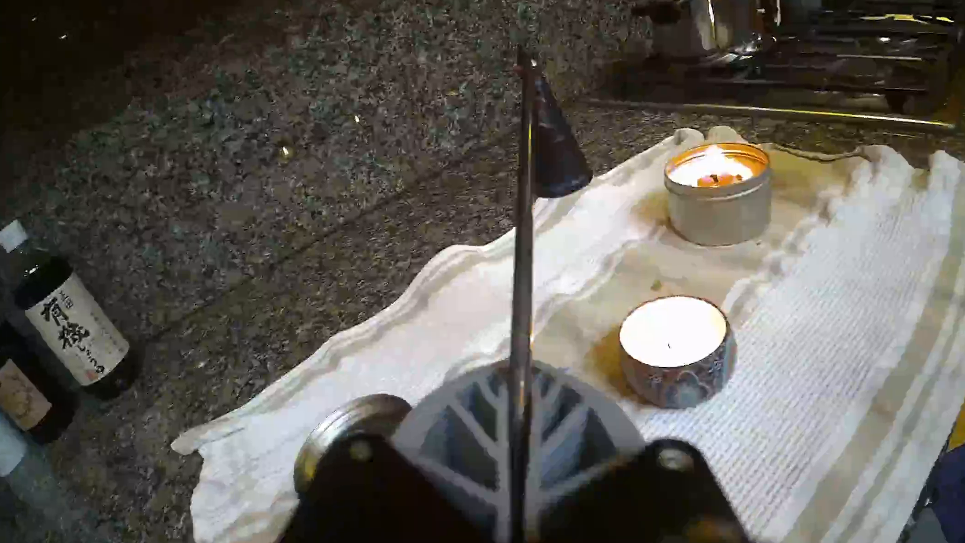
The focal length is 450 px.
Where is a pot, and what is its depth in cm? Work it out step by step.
Position in the image: (722, 21)
Edges: (652, 36), (779, 8)
Apparent size = sqrt((779 - 652)^2 + (36 - 8)^2) = 130 px
Actual size ≈ 18.6 cm
Distance = focal length * actual size / apparent size = 450 * 18.6 / 130 = 64.4 cm
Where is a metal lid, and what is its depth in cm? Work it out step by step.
Position in the image: (375, 414)
Edges: (293, 469), (399, 397)
Apparent size = sqrt((399 - 293)^2 + (469 - 397)^2) = 128 px
Actual size ≈ 7.7 cm
Distance = focal length * actual size / apparent size = 450 * 7.7 / 128 = 27.1 cm
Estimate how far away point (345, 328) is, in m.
0.39
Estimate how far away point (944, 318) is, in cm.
21.6
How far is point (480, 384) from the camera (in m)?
0.10
